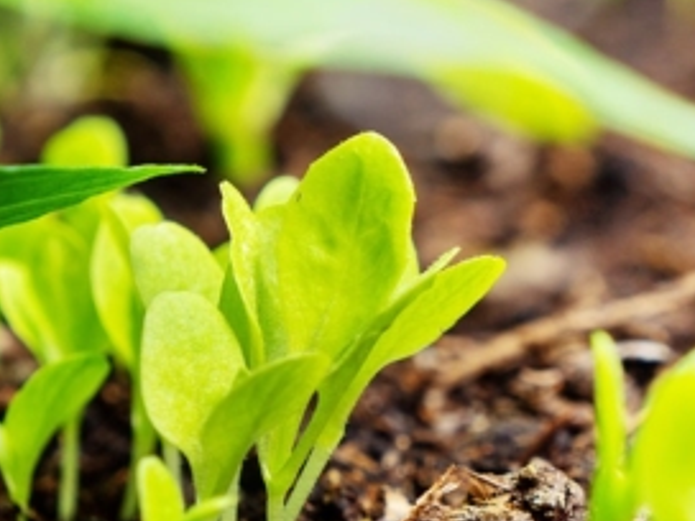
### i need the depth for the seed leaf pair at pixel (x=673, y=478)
about 19.1 centimeters

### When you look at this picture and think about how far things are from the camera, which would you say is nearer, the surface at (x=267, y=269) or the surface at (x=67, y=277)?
the surface at (x=267, y=269)

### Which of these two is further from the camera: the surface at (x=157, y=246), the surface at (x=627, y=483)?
the surface at (x=157, y=246)

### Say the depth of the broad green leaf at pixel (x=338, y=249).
about 21.8 centimeters

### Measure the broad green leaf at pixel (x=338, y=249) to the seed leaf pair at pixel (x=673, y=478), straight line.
about 5.2 centimeters

